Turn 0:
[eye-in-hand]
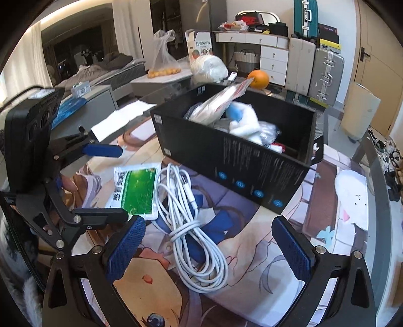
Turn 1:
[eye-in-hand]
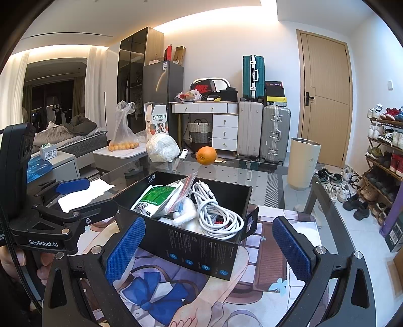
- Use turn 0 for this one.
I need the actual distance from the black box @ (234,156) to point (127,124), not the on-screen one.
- 281 mm
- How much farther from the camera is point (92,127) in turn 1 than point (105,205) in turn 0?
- 1341 mm
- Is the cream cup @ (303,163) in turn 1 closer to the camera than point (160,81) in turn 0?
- Yes
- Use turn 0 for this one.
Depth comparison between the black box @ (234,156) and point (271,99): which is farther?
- Point (271,99)
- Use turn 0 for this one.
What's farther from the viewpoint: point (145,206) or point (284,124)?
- Point (284,124)
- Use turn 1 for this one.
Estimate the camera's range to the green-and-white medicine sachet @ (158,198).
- 199 mm
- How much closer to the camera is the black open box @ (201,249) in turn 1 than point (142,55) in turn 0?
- 2174 mm
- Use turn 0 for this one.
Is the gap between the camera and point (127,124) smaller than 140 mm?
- No
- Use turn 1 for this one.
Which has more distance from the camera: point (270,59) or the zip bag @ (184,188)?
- Point (270,59)
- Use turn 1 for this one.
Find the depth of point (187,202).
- 203 mm
